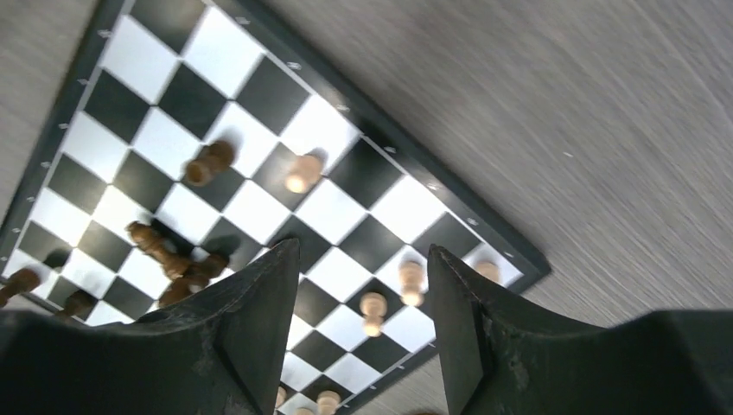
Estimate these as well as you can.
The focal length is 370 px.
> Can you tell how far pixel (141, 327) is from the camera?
6.0 centimetres.
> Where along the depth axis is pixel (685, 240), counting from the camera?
22.6 centimetres.
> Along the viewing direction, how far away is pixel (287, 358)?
27.9 centimetres.
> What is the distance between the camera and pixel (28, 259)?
26.1 centimetres.
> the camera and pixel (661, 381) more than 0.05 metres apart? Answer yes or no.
No.
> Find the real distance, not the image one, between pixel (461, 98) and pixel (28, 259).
31.2 centimetres.
